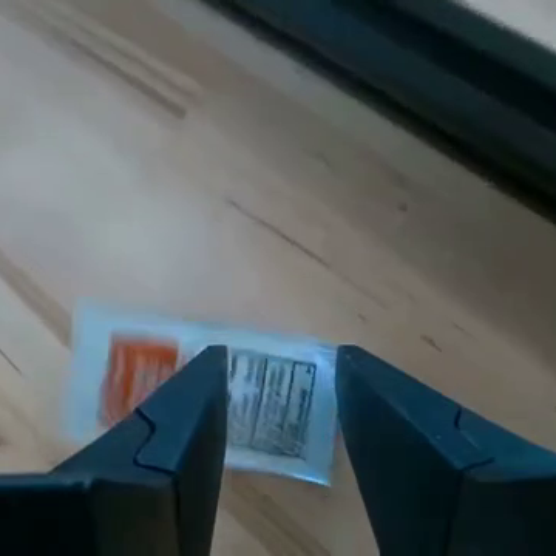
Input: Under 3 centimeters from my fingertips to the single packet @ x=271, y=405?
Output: Yes
